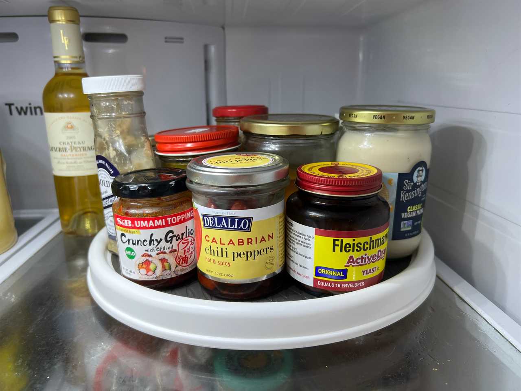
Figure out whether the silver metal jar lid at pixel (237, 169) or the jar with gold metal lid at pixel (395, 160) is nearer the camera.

silver metal jar lid

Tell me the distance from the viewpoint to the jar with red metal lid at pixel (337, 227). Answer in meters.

0.351

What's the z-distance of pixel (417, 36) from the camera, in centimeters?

51.6

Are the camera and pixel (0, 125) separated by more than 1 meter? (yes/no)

No.

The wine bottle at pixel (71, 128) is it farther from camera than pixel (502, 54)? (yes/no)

Yes.

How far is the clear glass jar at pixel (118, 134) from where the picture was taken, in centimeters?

43.4

